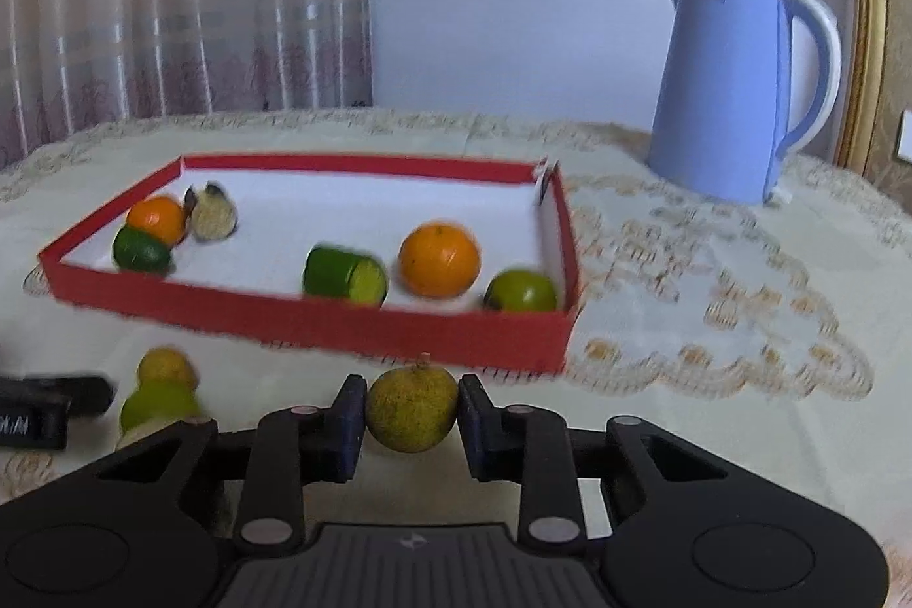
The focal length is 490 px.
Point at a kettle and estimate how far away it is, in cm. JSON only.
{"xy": [722, 137], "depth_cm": 38.6}
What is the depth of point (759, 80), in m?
0.349
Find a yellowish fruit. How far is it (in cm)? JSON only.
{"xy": [162, 364], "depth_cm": 18.6}
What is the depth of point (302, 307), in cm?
21.2
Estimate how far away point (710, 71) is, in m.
0.373
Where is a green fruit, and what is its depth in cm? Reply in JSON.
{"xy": [515, 290], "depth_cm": 22.0}
